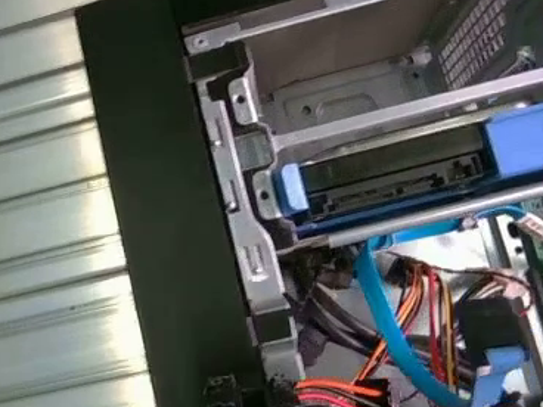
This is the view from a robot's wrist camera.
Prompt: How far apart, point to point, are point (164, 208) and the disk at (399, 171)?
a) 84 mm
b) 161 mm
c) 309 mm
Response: a) 84 mm

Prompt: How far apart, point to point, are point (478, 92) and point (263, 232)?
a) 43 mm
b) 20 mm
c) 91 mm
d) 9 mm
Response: c) 91 mm

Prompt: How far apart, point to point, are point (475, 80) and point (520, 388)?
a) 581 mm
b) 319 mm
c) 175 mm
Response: c) 175 mm

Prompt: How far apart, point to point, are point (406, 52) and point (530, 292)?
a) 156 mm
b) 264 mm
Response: a) 156 mm

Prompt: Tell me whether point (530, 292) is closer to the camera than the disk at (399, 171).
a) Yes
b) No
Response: b) No

